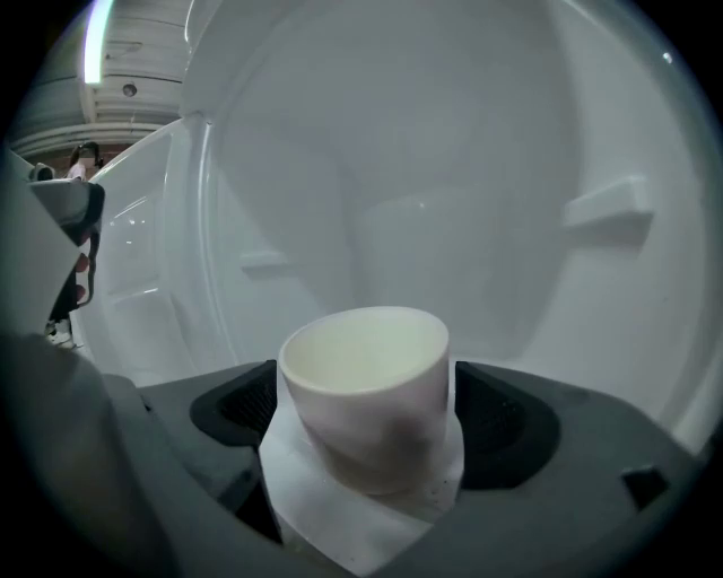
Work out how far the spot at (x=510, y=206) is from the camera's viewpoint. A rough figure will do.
14 centimeters.
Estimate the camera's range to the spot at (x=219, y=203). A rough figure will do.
13 centimeters.
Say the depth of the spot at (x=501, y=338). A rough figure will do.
17 centimeters.
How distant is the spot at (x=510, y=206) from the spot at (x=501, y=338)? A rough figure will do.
15 centimeters.
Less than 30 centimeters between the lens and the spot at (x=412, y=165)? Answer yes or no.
Yes.
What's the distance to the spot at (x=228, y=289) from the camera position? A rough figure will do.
15 centimeters.
